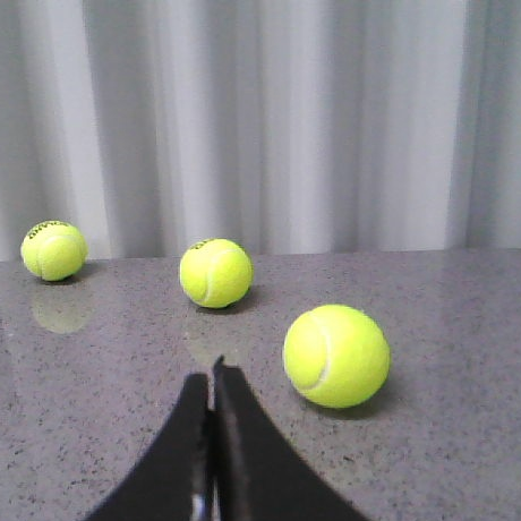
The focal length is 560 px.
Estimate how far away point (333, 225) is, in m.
0.665
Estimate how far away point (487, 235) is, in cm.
67.2
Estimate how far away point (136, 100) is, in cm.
65.1
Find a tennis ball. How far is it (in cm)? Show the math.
Position in the image: (335, 346)
Edges: (283, 356), (390, 356)
Size in the image = 390 - 283 = 107 px
Physical size ≈ 6.7 cm
Depth = focal length × physical size / size in the image = 560 × 6.7 / 107 = 35.1 cm
